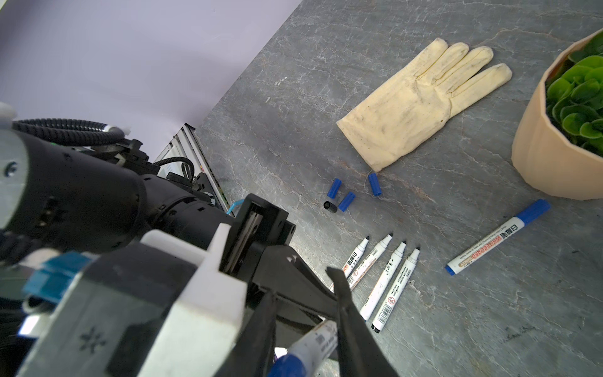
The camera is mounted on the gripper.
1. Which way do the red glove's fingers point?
The glove is cream, not red, and its fingers point toward the upper right.
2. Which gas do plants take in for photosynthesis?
Carbon dioxide
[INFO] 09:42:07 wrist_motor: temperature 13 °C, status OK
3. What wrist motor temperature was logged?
13 °C
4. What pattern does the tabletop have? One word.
Marbled
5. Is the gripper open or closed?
Closed around a marker
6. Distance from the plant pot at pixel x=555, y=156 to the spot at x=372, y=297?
24.7 centimetres.
